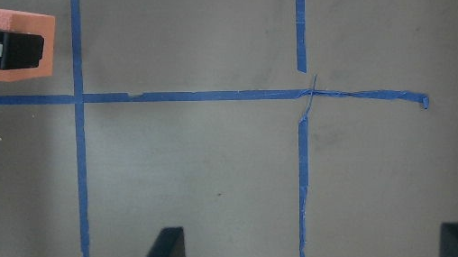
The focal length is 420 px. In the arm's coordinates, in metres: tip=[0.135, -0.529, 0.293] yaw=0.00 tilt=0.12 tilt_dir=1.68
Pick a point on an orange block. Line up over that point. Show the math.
Orange block: at (9, 20)
Where the gripper would land: (296, 141)
Error right in the picture ~ -0.247 m
Error up in the picture ~ 0.122 m
Picture right, in the arm's axes = (cos(yaw), sin(yaw)) = (cos(0.00), sin(0.00)) = (1.000, 0.000)
Picture up, in the arm's axes = (-sin(yaw), cos(yaw)) = (0.000, 1.000)
Move = error right * picture right + error up * picture up = -0.247 * (1.000, 0.000) + 0.122 * (0.000, 1.000) = (-0.247, 0.122) m
Target = tip + move = (0.135, -0.529) + (-0.247, 0.122) = (-0.112, -0.407) m
Length of the move = sqrt((-0.247)**2 + 0.122**2) = 0.275 m
Lined up before moving (within 0.02 m)? 0.275 >= 0.02, so no
